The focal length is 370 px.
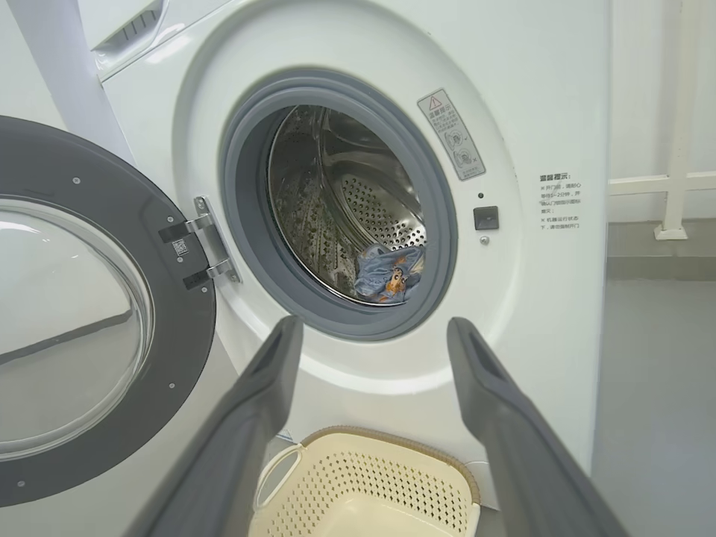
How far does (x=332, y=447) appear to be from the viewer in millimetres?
586

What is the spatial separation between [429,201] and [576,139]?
5.29 inches

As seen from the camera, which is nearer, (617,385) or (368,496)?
(368,496)

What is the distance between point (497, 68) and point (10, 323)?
54.2 cm

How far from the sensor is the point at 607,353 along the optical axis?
2.568 ft

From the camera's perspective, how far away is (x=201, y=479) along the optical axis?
0.192 ft

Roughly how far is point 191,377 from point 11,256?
0.267m

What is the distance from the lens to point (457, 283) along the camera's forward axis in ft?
1.303

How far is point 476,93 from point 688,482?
2.081ft

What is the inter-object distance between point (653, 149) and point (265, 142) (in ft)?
3.564

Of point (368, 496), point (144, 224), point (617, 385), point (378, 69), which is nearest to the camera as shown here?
point (378, 69)

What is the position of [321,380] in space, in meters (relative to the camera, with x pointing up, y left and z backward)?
(-0.179, 0.060, -0.569)

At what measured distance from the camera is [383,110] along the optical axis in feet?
1.163

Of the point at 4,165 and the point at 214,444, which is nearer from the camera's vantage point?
the point at 214,444

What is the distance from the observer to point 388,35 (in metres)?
0.324

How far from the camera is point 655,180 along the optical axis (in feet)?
3.325

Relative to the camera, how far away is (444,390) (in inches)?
17.51

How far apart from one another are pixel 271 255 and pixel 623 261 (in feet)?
3.221

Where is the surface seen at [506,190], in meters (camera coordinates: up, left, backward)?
(0.069, -0.131, -0.328)

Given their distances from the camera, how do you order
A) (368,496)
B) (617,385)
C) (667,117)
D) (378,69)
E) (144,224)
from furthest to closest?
(667,117)
(617,385)
(368,496)
(144,224)
(378,69)

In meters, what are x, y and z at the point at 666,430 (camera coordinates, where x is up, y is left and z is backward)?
(-0.276, -0.528, -0.581)

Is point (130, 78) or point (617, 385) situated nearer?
point (130, 78)

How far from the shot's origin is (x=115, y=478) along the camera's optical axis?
717 millimetres
